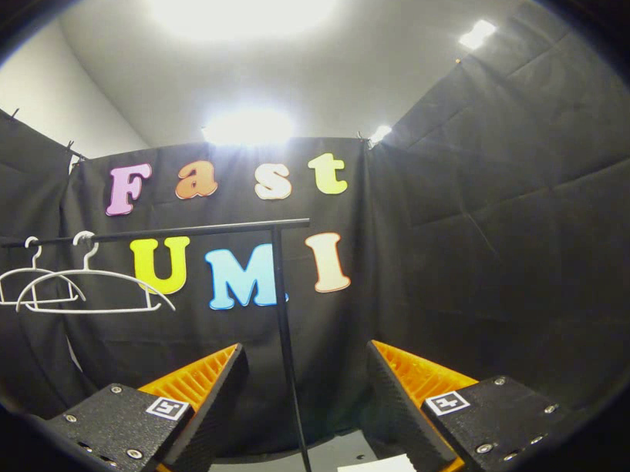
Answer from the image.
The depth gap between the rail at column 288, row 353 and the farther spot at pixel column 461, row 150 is 262 mm.
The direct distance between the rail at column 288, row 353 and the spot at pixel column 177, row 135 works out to 3677 mm.
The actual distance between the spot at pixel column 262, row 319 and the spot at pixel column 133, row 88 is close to 2946 mm.
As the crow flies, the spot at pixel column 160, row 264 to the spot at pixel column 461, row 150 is 1339 mm.
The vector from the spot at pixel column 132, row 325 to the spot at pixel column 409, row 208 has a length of 1362 mm.
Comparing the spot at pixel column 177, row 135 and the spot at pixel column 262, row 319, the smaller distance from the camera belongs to the spot at pixel column 262, row 319.
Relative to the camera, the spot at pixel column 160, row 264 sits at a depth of 997 mm.
